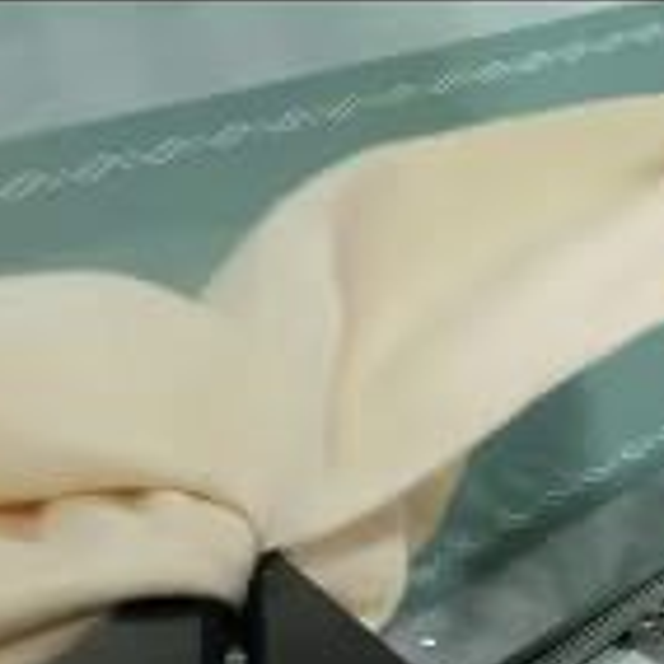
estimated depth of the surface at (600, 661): 0.596 m
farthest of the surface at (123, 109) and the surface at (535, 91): The surface at (535, 91)
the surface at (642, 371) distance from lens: 0.663 m
